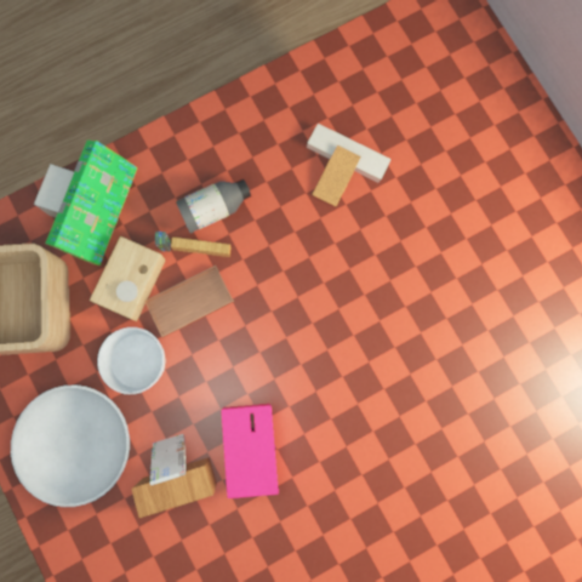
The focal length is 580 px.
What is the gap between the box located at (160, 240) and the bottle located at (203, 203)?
32 mm
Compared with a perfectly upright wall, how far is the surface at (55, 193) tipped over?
90 degrees
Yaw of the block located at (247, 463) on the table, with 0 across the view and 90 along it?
85 degrees
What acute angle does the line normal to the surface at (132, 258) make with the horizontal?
90 degrees
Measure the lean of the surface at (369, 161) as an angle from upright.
90 degrees
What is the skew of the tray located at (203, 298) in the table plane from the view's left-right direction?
27 degrees
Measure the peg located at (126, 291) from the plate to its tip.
6 mm
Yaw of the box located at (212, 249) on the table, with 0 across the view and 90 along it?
7 degrees
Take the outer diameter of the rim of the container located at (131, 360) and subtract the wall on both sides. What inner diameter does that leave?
88 mm
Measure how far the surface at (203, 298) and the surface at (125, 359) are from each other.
145 mm
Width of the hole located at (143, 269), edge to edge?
14 mm
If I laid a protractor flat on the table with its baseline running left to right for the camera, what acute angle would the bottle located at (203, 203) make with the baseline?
26 degrees
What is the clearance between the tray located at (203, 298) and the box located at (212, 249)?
17 mm
